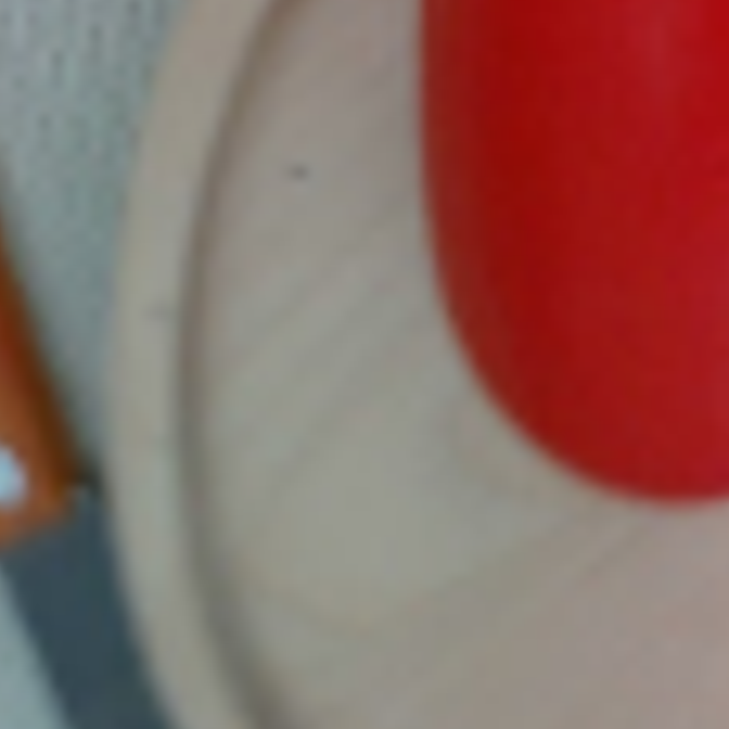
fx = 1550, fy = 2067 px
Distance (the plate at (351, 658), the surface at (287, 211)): 4.6 centimeters
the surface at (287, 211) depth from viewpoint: 18.0 centimeters
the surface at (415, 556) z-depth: 19.6 centimeters
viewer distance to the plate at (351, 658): 20.0 centimeters
